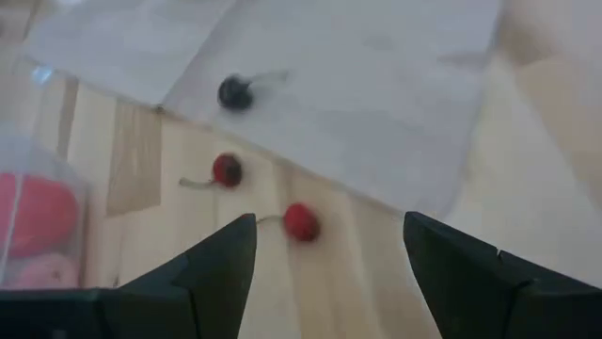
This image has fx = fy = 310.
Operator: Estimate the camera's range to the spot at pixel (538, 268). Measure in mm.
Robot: The camera is 65 millimeters from the spot at pixel (538, 268).
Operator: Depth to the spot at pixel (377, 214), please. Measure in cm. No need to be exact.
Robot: It's roughly 19 centimeters from the lens.
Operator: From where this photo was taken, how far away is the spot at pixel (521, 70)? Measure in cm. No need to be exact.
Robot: Roughly 21 centimeters from the viewpoint.
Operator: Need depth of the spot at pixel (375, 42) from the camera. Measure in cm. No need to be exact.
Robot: Around 24 centimeters.
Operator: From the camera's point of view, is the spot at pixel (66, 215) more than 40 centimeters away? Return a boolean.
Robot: false
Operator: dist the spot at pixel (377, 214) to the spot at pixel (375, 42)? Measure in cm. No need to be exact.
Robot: That's roughly 14 centimeters.
